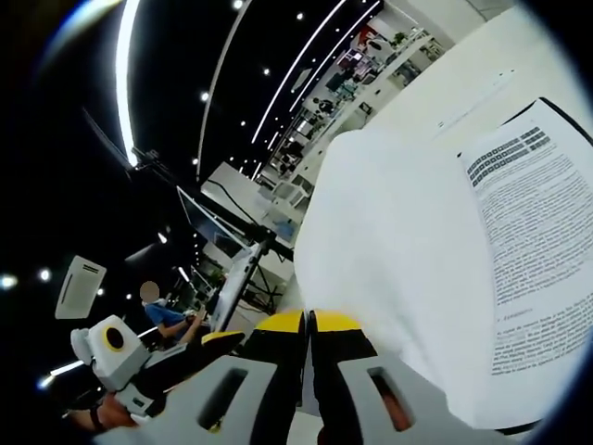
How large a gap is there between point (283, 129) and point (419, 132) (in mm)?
5731

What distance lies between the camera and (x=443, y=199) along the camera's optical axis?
0.194 m

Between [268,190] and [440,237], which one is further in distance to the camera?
[268,190]

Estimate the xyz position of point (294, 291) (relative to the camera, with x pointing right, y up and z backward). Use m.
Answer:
(-0.023, -0.156, -0.456)

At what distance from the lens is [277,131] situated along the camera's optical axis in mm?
5330

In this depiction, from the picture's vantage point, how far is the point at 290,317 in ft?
0.325

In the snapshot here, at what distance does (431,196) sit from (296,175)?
3031 mm

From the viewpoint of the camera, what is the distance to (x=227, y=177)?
14.940 feet

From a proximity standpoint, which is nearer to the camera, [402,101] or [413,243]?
[413,243]

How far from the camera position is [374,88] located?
169.2cm

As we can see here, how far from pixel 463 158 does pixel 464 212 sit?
9.2 cm

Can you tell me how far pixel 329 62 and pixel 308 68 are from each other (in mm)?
675

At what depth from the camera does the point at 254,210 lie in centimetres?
435.0

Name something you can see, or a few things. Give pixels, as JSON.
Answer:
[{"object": "printed page", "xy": [537, 223]}]

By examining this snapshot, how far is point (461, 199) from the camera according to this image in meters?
0.164

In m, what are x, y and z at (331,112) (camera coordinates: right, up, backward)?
(0.734, 3.048, -4.559)

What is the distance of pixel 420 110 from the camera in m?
0.391

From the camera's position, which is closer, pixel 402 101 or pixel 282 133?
pixel 402 101
